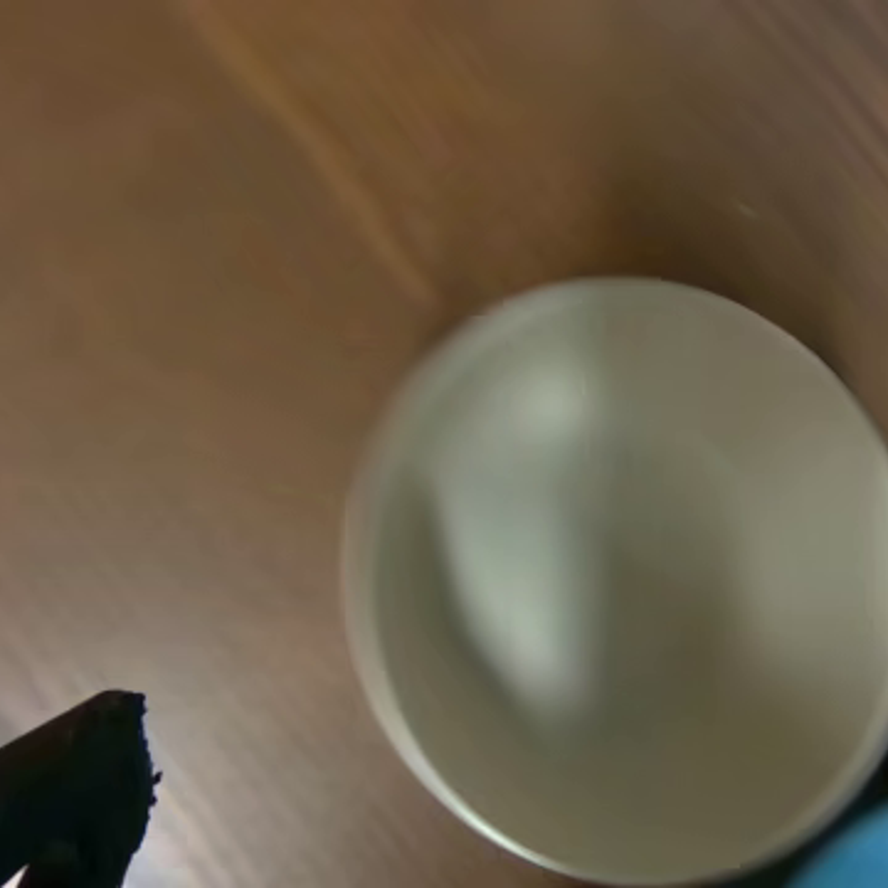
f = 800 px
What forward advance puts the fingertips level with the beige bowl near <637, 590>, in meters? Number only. 0.167
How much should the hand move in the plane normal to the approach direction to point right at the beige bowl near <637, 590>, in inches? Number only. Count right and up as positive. +1.9, -4.0
